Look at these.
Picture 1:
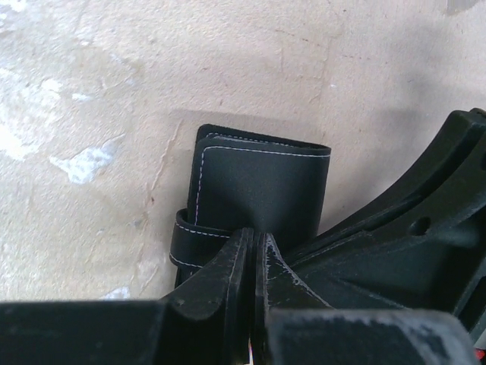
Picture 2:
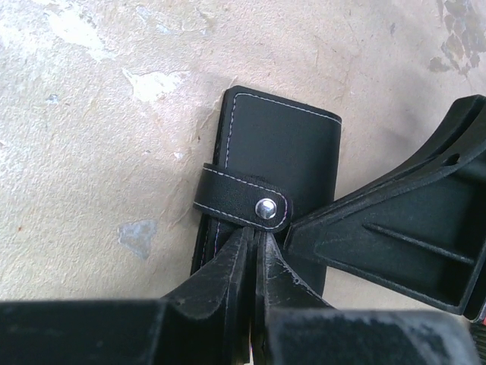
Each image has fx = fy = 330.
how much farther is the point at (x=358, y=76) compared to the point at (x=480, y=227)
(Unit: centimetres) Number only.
9.1
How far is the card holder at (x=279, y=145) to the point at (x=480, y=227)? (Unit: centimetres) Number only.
10.1
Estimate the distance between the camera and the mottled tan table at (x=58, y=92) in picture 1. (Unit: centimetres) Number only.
13.9
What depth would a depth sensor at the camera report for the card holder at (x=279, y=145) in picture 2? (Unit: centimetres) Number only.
17.2
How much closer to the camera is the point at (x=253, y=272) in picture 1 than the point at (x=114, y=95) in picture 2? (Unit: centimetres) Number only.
4.7
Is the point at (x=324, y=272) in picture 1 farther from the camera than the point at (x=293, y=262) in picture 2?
no
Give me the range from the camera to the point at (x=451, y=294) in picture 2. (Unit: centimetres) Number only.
13.7
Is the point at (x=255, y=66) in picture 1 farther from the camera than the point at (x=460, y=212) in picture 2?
yes
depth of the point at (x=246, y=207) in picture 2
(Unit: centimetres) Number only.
14.9
